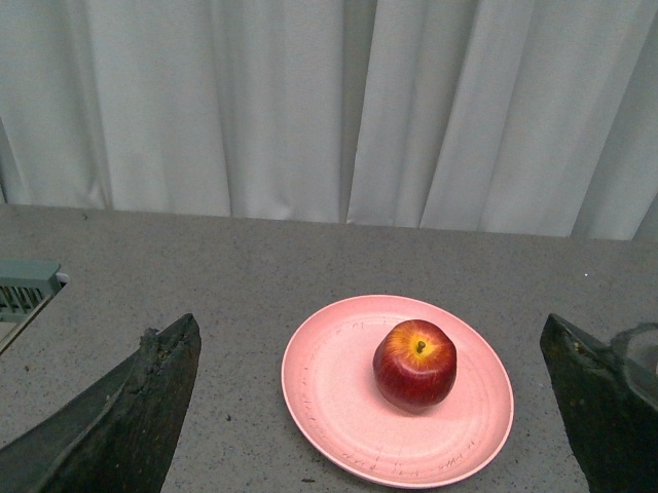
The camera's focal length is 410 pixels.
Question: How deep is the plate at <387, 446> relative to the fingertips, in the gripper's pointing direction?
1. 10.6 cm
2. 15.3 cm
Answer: 2.

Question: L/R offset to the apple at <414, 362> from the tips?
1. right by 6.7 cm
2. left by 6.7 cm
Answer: 1.

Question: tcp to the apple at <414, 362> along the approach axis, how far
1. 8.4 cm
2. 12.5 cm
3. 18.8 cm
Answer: 3.

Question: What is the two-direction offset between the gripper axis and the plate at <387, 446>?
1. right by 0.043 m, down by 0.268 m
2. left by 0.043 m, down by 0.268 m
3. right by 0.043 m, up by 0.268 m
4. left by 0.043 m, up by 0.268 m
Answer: 1.

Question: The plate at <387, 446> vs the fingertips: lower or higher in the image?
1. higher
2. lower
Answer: 2.

